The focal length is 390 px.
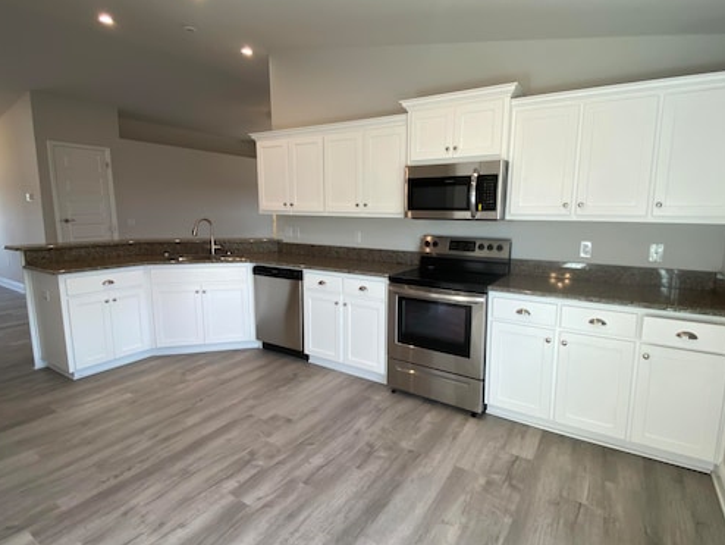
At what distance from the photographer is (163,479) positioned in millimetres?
2209

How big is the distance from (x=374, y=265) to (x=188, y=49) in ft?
10.4

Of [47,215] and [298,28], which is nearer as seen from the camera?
[298,28]

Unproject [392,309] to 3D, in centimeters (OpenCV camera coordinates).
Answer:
(25, 29, 307)

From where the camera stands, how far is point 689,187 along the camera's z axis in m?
2.18

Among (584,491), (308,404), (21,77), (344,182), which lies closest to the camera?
(584,491)

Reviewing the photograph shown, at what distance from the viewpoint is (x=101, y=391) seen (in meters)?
3.26

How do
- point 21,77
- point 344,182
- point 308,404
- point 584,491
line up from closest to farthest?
point 584,491
point 308,404
point 344,182
point 21,77

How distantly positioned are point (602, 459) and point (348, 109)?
3.51 m

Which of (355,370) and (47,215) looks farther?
(47,215)

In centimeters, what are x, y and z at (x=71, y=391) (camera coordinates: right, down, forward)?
(-233, 96, 326)

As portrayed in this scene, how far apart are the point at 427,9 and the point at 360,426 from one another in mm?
2910

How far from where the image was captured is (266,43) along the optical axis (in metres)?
3.84

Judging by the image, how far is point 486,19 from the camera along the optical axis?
2621 millimetres

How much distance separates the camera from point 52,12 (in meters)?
3.86

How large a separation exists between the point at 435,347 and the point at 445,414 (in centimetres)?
49

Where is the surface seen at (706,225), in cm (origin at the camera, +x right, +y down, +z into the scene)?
(224, -30, 239)

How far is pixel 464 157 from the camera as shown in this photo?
113 inches

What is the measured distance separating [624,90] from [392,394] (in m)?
2.66

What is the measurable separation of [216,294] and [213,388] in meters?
1.05

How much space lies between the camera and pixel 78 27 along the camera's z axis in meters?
4.27

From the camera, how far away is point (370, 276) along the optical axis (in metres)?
3.19

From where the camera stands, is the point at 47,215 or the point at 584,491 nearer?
the point at 584,491
